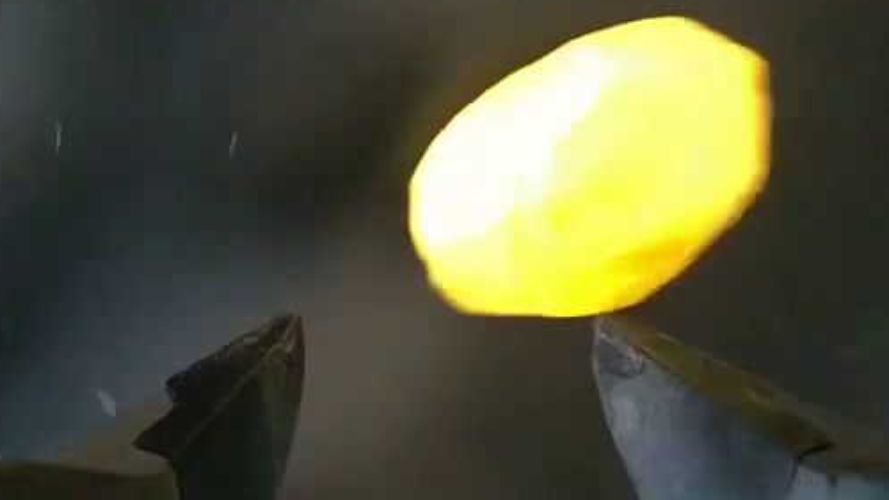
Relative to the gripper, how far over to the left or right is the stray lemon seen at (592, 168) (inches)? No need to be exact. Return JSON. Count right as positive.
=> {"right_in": 1}
